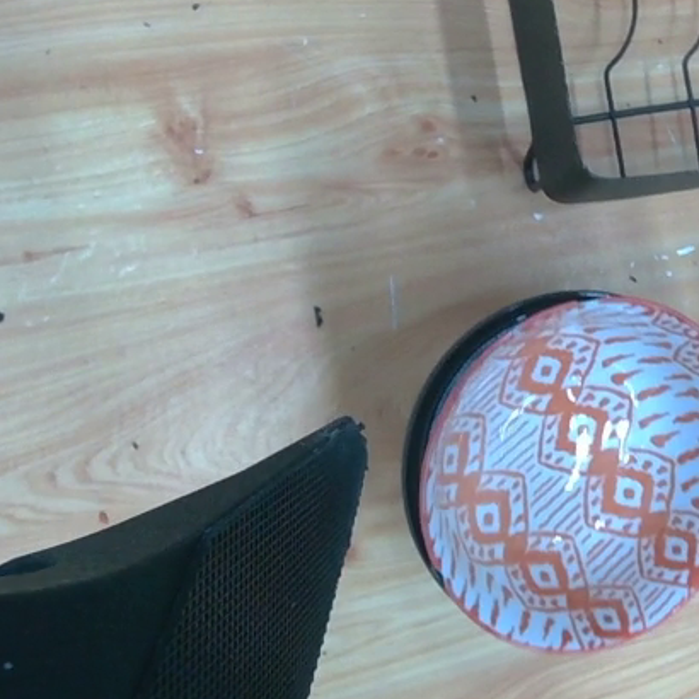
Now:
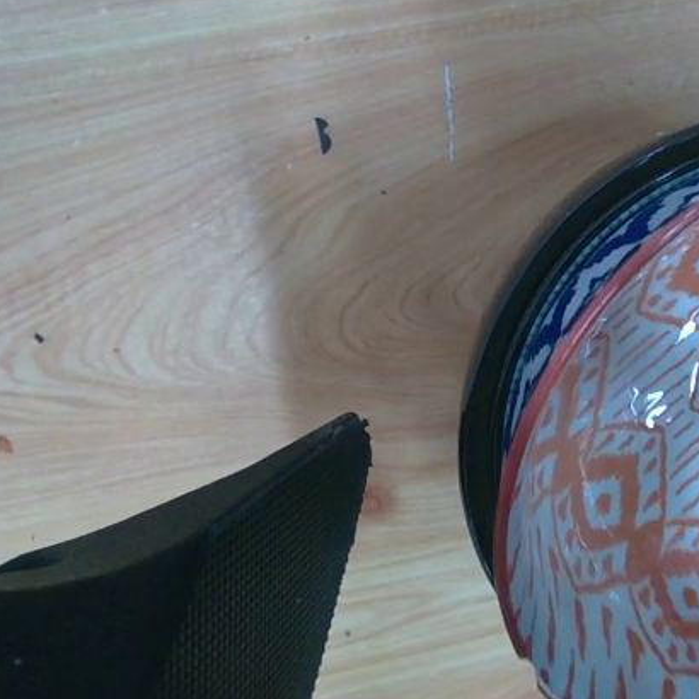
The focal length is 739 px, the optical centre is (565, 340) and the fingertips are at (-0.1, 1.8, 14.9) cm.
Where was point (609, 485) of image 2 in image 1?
[491, 507]
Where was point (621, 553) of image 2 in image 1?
[500, 548]
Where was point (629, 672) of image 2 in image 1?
[502, 602]
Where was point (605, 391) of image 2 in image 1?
[485, 450]
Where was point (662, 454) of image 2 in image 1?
[524, 491]
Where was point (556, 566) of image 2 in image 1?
[459, 545]
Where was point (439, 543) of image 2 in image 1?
[389, 581]
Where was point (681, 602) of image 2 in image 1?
[538, 578]
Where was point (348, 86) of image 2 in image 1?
[333, 288]
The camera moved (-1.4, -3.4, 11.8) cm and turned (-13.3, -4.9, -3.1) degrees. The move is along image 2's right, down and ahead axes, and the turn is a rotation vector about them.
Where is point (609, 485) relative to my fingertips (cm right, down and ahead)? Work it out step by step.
In image 1: (491, 507)
Lens distortion: small
Without the rotation = (491, 507) rotated by (13.3, 4.9, 3.1) degrees = (552, 330)
Parallax in y = 330 - 485 = -155 px
Pixels from centre = 330 - 340 = -10 px
Depth = (focal length * move down - pixels from centre * move ahead) / parallax = (739 * (-3.4) - (-10) * 11.8) / (-155) = (-2512.6 - (-118)) / (-155) = -2394.6 / (-155) = 15.4 cm
Right of the camera = (x - centre x) * depth / focal length = (609 - 565) * 15.4 / 739 = 0.9 cm
Down from the camera = (y - centre y) * depth / focal length = (485 - 340) * 15.4 / 739 = 3.0 cm
Offset = (right, down, depth) - fingertips = (0.9, 3.0, 15.4) - (-0.1, 1.8, 14.9) = (1.0, 1.2, 0.5) cm
If I closed now, would that point be between the fingertips? maybe
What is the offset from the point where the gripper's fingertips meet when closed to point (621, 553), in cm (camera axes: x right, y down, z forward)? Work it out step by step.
In image 1: (500, 548)
Lens distortion: small
Without the rotation = (500, 548) rotated by (13.3, 4.9, 3.1) degrees = (559, 369)
Parallax in y = 369 - 553 = -184 px
Pixels from centre = 369 - 340 = 29 px
Depth = (focal length * move down - pixels from centre * move ahead) / parallax = (739 * (-3.4) - 29 * 11.8) / (-184) = (-2512.6 - 342.2) / (-184) = -2854.8 / (-184) = 15.5 cm
Right of the camera = (x - centre x) * depth / focal length = (621 - 565) * 15.5 / 739 = 1.2 cm
Down from the camera = (y - centre y) * depth / focal length = (553 - 340) * 15.5 / 739 = 4.5 cm
Offset = (right, down, depth) - fingertips = (1.2, 4.5, 15.5) - (-0.1, 1.8, 14.9) = (1.3, 2.7, 0.6) cm
If I closed now, would that point be between the fingertips? no
